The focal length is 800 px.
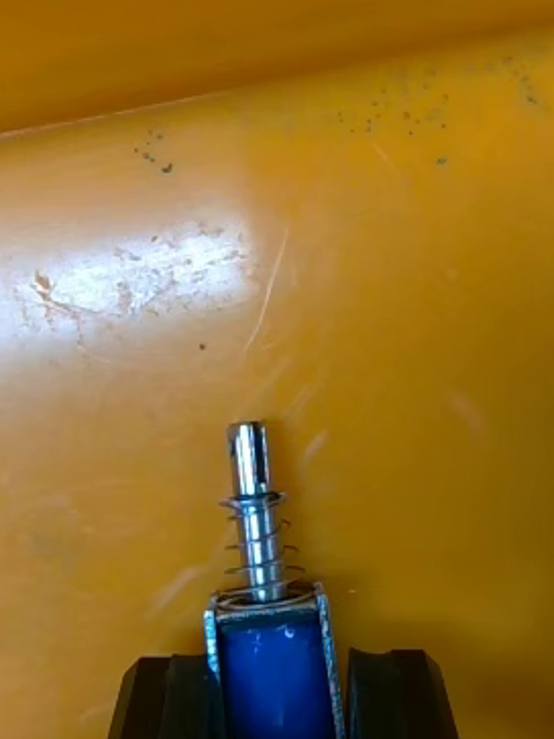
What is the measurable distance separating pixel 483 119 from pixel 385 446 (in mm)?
48

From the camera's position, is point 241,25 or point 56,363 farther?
point 56,363

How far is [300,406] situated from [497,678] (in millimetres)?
46

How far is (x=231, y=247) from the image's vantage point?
0.112 m

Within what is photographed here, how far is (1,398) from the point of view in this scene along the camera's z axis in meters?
0.115

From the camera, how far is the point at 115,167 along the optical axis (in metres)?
0.113

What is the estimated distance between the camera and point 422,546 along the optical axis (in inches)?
4.41

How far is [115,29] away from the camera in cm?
8.8

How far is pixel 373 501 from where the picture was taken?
0.368ft

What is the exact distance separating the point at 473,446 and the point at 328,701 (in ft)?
0.123

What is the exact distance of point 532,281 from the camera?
4.33 inches

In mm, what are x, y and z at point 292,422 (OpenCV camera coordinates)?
(2, 7, 112)

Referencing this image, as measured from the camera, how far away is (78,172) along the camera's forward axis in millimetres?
113

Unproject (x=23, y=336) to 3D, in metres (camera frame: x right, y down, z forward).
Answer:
(-0.036, -0.005, 0.114)

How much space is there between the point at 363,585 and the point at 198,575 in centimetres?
2.3

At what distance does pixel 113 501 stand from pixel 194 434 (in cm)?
1.5

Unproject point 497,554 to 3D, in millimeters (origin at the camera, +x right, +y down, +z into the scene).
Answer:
(30, 25, 111)

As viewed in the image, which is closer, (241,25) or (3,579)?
(241,25)

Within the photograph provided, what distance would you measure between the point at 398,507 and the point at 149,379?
3.9 centimetres

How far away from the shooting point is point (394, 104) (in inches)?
4.33
